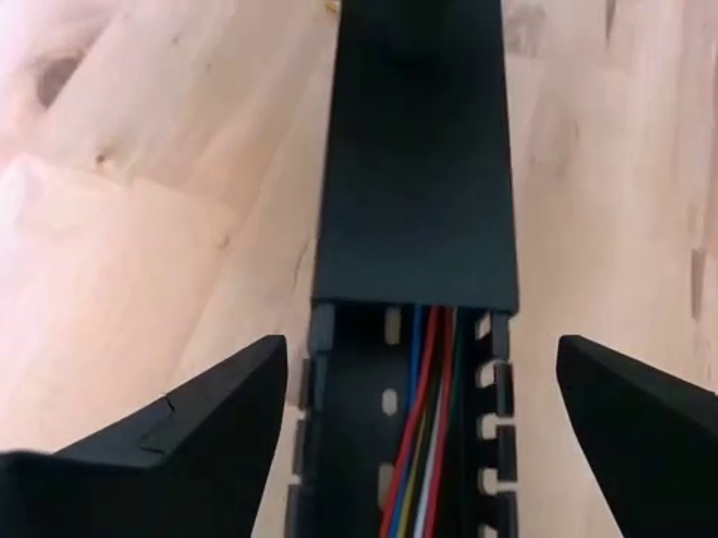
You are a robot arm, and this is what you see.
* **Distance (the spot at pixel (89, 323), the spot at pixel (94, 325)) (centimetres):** 0.2
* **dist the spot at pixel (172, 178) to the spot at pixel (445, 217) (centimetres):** 10.4
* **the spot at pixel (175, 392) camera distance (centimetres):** 7.5
